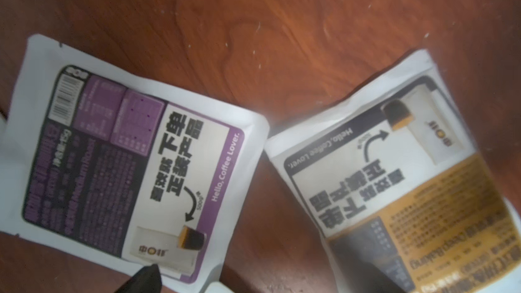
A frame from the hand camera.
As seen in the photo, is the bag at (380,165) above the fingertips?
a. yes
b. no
a.
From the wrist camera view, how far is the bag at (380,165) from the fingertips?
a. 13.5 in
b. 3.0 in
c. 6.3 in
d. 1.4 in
b.
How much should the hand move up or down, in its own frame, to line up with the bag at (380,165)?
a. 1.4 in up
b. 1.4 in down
a.
